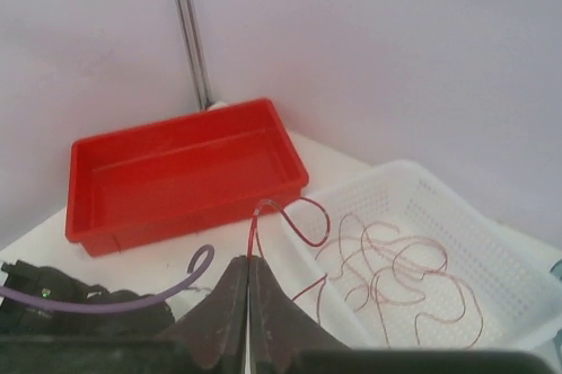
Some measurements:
Would swinging the camera left bring the red tray located at (161, 180) closer to the middle of the image? Yes.
If the white basket located at (525, 305) were shoved to the left across the picture, would it head toward the edge or the middle? The middle.
